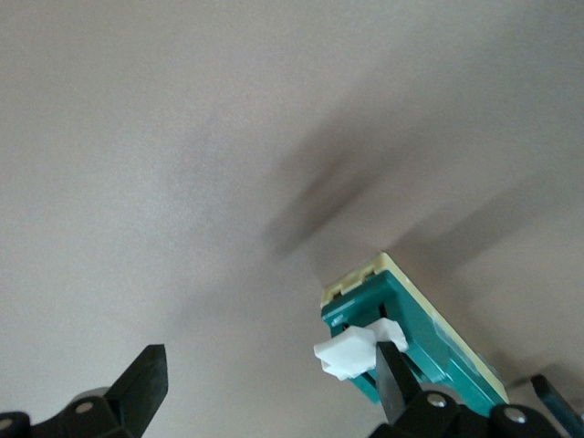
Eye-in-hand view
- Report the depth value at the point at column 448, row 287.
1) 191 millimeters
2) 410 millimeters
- 1)
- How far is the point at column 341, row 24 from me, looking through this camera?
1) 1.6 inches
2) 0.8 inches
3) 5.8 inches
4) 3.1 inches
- 3)
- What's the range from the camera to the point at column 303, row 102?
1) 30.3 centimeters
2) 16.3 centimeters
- 2)
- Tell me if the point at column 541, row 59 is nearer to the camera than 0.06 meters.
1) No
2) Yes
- 1)
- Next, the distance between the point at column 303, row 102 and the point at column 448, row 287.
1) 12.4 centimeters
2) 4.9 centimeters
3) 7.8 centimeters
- 1)
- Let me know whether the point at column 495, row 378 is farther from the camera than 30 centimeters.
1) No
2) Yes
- 1)
